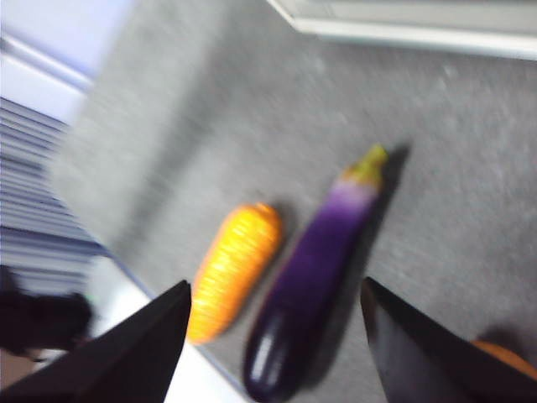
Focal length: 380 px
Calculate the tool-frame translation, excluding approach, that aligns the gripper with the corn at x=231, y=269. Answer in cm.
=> 3.7 centimetres to the left, 9.6 centimetres down
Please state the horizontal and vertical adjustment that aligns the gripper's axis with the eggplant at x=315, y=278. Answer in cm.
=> 2.6 centimetres to the right, 7.0 centimetres down
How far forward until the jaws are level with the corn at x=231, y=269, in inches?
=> 6.7 inches
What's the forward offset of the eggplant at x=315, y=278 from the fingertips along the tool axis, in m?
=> 0.116 metres
